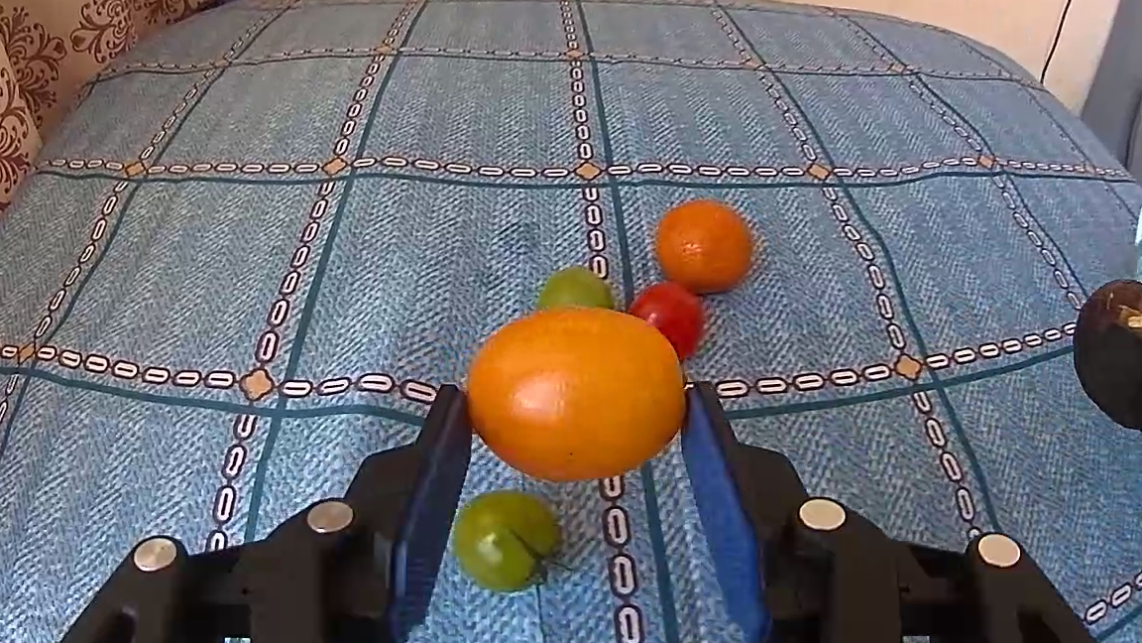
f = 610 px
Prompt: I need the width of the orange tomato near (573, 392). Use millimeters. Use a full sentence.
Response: Width-wise, the orange tomato near (573, 392) comes in at 42 mm.

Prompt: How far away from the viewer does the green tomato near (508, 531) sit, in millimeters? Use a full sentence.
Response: The distance between the lens and the green tomato near (508, 531) is 146 mm.

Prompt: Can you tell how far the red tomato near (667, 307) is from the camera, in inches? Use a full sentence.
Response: The red tomato near (667, 307) is at a depth of 8.3 in.

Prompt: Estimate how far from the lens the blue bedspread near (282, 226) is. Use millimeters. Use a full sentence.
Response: From the lens, the blue bedspread near (282, 226) is about 258 mm away.

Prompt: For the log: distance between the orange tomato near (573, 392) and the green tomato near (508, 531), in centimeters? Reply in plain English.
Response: Straight-line distance, the orange tomato near (573, 392) to the green tomato near (508, 531): 6.3 cm.

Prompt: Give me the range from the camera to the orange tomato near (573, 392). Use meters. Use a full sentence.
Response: Seen from the camera, the orange tomato near (573, 392) lies at a depth of 0.108 m.

